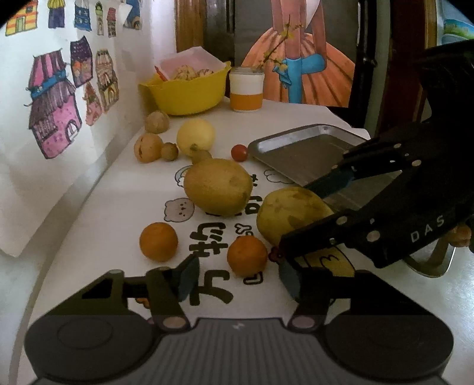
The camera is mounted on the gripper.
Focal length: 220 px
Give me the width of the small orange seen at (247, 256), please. Around 2.9 centimetres
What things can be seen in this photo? There are round orange and yellow-brown fruit-like items, dark round dishes, a yellow basket, an orange and white cup, and a black gripper on a white printed surface.
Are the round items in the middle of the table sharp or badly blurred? They are fairly sharp and easy to make out.
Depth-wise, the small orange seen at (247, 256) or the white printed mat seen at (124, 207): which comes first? The small orange
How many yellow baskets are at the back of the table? Just one.
